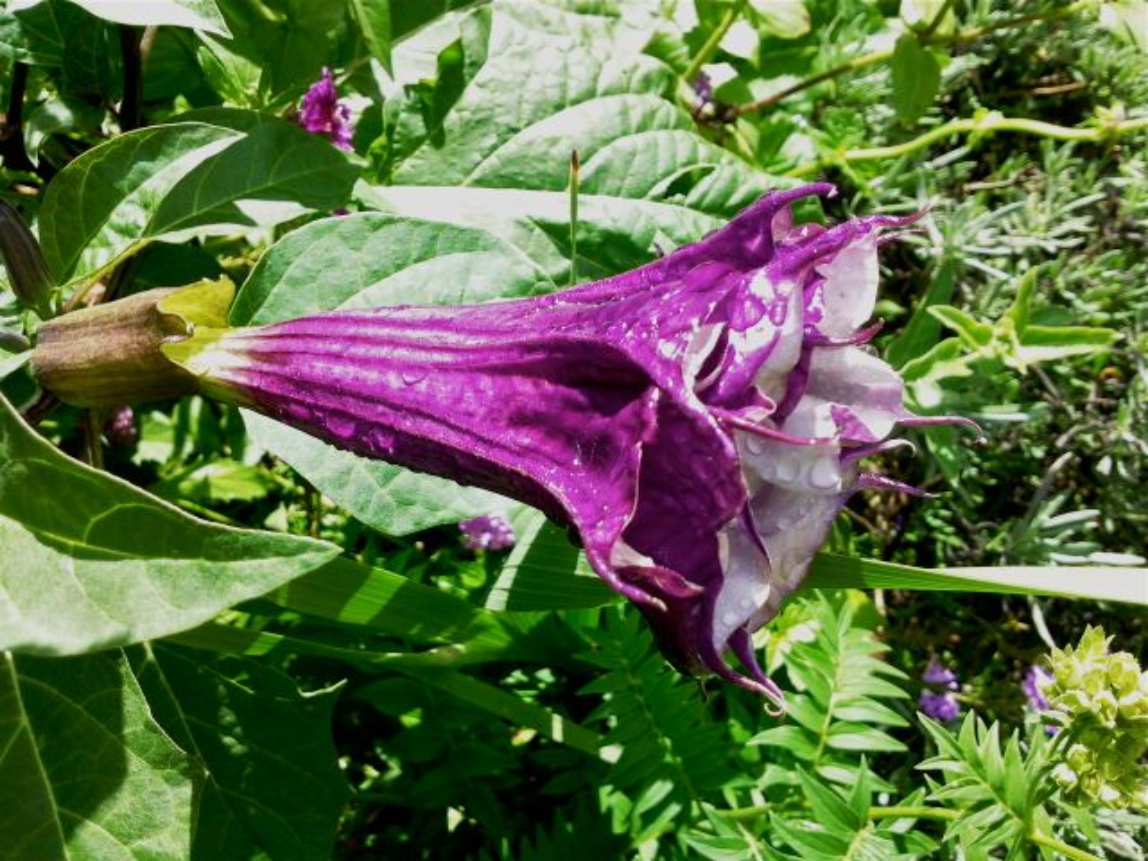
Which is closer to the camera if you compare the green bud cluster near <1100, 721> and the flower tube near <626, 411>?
Going with the flower tube.
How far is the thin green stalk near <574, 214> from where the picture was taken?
438 millimeters.
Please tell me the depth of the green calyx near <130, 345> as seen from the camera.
Approximately 379 millimeters.
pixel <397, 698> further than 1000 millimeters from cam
No
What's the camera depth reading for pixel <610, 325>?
334 millimeters.
